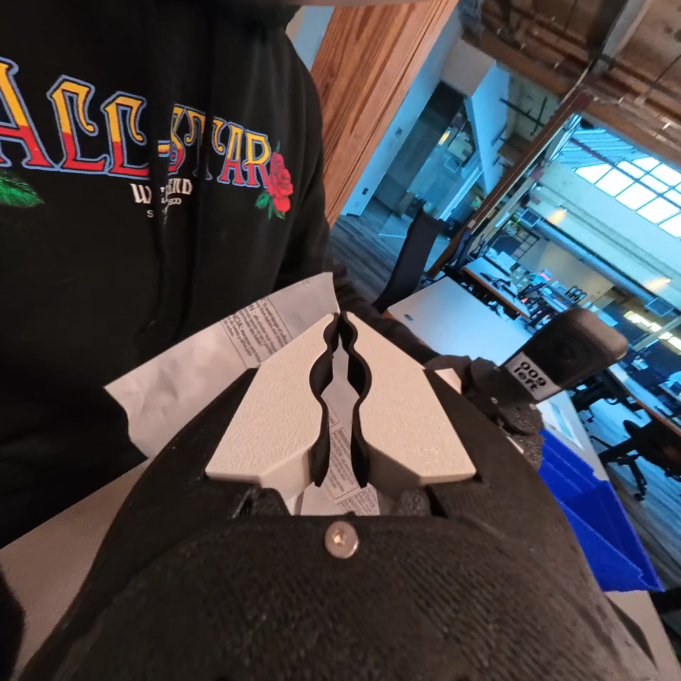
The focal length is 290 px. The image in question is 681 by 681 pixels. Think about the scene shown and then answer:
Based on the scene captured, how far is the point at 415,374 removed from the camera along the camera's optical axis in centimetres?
9.3

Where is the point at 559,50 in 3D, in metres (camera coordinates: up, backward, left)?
(3.776, -3.721, -2.857)

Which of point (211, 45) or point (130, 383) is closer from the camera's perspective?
point (130, 383)

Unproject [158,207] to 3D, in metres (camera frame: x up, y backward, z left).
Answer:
(0.092, -0.198, 0.126)

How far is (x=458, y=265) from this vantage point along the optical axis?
3160mm

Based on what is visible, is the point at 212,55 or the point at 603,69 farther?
the point at 603,69

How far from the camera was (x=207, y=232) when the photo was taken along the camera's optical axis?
0.787 ft

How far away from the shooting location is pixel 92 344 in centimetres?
19.8

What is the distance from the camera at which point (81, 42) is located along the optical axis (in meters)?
0.144

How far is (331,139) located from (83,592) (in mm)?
839

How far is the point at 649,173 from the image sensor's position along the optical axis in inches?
185.87

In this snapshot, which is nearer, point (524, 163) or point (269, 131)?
point (269, 131)

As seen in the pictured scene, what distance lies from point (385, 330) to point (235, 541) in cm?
33.8

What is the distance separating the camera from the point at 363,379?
98 mm

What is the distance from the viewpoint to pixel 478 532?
0.167 feet

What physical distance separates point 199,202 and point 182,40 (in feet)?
0.298

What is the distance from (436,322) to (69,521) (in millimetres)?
967
